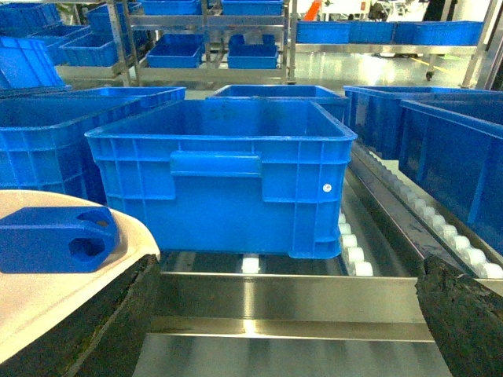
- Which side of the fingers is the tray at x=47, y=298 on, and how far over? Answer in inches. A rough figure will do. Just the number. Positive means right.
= -7
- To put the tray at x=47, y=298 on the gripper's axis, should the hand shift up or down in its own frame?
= down
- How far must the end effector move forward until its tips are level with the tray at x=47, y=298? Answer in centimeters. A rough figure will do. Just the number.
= 9
